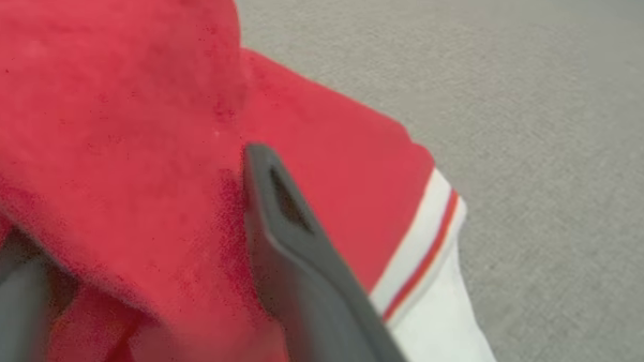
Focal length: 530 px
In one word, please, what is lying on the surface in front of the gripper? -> Cloth
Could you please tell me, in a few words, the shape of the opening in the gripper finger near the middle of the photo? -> Narrow and elongated
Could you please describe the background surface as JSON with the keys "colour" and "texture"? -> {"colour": "grey", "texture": "finely speckled"}
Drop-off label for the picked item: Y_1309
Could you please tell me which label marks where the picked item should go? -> The picked item should go to Y_1309.
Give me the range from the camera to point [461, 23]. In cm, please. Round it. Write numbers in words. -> Forty-nine centimetres
